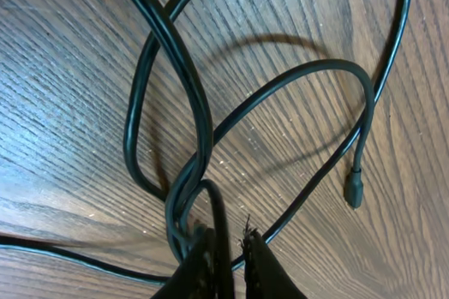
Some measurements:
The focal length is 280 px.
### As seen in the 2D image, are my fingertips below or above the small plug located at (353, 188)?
In the 2D image, the fingertips are below the small plug located at (353, 188).

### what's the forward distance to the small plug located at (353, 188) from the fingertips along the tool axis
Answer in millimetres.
About 91 mm.

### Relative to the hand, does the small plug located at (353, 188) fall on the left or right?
Looks like right.

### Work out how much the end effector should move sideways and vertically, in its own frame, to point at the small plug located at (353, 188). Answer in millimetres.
It's 83 mm to the right and 40 mm down.

